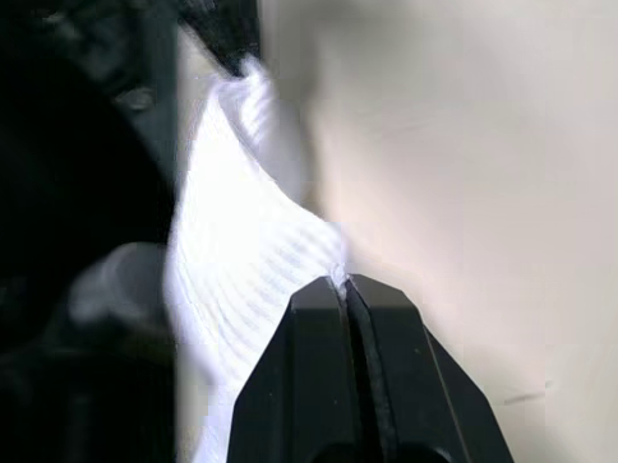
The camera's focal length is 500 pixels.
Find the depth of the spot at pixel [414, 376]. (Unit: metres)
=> 0.063 metres, roughly.
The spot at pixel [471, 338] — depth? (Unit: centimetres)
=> Maybe 13.3 centimetres.
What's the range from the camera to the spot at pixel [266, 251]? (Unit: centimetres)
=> Roughly 14.0 centimetres from the viewpoint.
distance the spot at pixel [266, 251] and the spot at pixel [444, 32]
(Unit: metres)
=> ~0.123 metres
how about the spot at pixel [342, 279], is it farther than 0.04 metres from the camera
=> Yes.
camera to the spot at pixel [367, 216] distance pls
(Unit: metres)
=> Approximately 0.163 metres.
